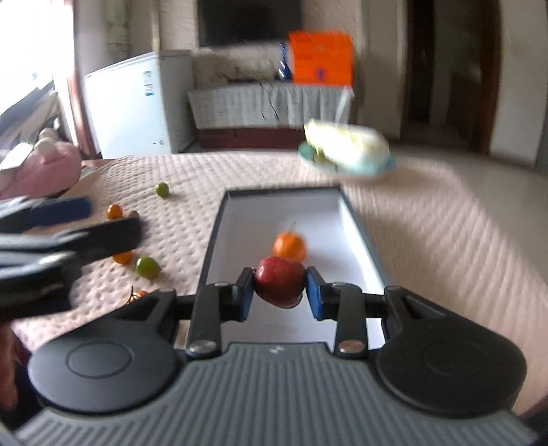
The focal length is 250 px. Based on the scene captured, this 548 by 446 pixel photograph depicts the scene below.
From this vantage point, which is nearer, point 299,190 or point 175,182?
point 299,190

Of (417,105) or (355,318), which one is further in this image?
(417,105)

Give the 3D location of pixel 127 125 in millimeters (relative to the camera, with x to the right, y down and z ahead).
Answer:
(-1217, -691, 1718)

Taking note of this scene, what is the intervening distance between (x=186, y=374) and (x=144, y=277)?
0.27m

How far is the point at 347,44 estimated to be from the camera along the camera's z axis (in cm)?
132.4

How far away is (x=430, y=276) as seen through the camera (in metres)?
0.26

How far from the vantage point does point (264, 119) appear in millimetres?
1769

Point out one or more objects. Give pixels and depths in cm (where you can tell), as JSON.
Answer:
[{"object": "white floor", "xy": [186, 235], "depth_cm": 34.9}, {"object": "stem", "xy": [132, 294]}, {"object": "pink plush toy", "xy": [51, 165]}, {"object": "red apple", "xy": [279, 286], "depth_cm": 12.3}]

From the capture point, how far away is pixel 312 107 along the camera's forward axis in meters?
1.65

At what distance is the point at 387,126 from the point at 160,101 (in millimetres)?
1849

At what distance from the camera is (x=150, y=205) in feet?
1.39

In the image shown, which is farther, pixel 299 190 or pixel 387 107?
pixel 387 107

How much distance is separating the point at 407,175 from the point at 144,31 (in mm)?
2687

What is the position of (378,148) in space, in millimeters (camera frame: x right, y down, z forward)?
(187, -116, 436)

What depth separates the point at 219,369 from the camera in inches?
1.86

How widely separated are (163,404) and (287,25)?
219.4 cm

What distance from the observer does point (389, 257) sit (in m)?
0.29

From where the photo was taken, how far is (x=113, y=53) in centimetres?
177.7
